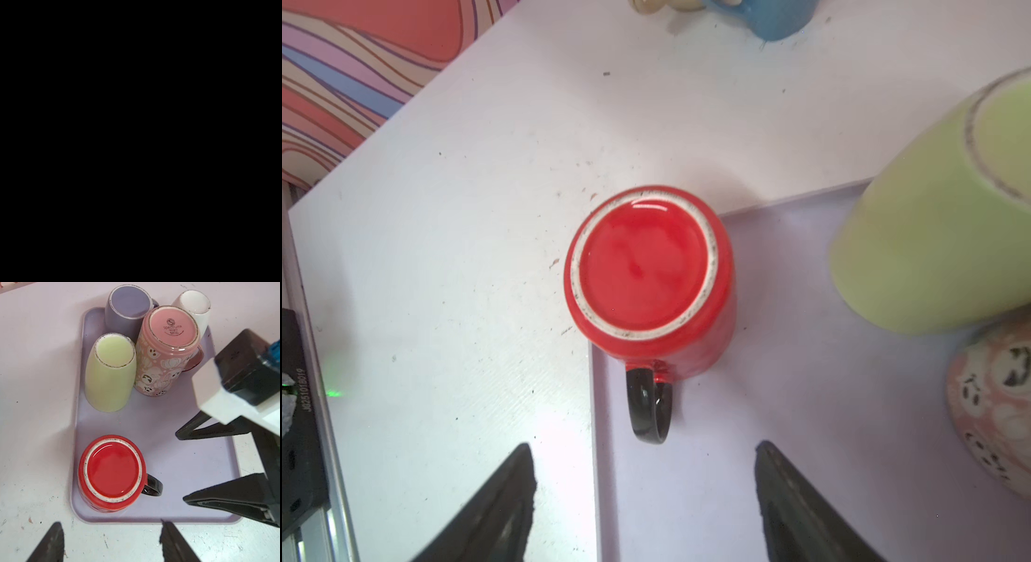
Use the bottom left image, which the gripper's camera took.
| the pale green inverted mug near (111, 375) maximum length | 0.12m |
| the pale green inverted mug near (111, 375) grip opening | 0.07m |
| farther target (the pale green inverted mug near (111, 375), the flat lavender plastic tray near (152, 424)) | The flat lavender plastic tray |
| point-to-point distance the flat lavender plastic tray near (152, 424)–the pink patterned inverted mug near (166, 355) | 0.12m |
